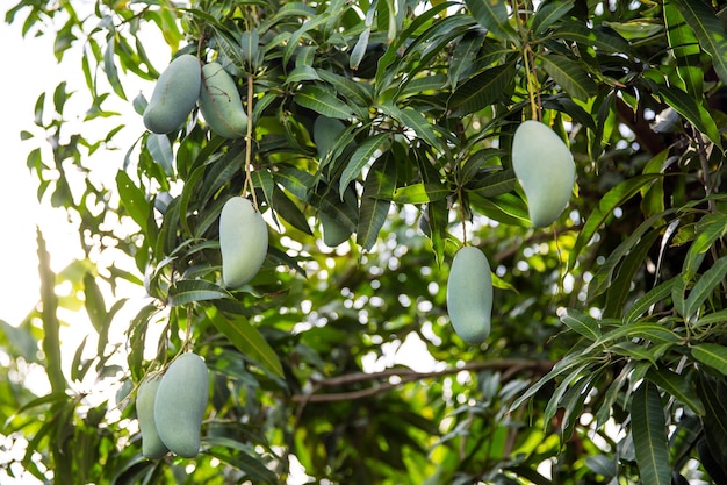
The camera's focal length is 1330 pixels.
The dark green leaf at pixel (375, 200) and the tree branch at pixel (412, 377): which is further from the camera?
the tree branch
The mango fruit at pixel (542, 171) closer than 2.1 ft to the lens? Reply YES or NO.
NO
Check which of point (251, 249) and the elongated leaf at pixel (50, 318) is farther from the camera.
the elongated leaf at pixel (50, 318)
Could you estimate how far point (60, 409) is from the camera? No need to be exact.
around 8 ft
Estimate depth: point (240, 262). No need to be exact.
around 5 ft
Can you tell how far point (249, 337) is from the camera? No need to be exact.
around 7 ft
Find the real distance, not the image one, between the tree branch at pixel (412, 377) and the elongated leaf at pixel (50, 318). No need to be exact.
around 3 ft
